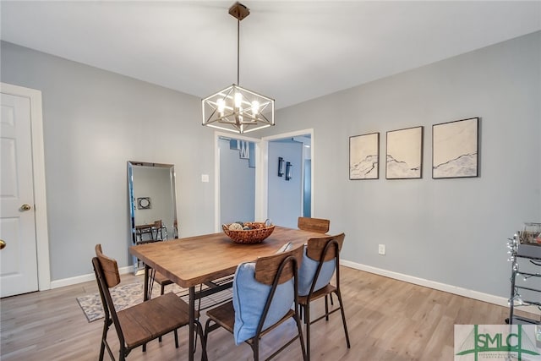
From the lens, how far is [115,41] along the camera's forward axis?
228cm

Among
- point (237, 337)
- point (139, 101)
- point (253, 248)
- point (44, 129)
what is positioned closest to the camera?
point (237, 337)

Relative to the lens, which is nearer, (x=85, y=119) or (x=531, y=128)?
(x=531, y=128)

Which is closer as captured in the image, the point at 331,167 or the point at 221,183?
the point at 331,167

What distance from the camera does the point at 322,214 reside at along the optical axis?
362 cm

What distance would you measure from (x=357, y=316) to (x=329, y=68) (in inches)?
103

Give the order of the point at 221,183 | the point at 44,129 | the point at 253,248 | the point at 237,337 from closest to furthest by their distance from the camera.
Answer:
the point at 237,337, the point at 253,248, the point at 44,129, the point at 221,183

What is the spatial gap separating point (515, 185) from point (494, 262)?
0.75m

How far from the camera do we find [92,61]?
8.63 ft

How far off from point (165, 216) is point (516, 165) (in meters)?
3.91

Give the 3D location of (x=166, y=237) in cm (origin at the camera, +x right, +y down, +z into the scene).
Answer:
(-143, 78, 325)

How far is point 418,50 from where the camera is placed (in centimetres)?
239

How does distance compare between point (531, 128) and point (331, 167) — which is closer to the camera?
point (531, 128)

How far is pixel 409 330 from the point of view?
1.86m

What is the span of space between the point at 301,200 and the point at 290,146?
4.43 feet

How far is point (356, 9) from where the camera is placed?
1850 mm

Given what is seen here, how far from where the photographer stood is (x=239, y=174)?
512 centimetres

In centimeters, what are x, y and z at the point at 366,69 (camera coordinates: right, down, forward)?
(113, -131, 280)

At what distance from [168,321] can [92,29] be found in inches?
97.3

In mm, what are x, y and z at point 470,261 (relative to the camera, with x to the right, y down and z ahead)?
(2014, 817, 2387)

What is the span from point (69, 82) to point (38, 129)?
612 millimetres

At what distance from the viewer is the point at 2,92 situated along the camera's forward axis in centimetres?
228

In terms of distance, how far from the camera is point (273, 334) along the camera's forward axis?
5.98 ft
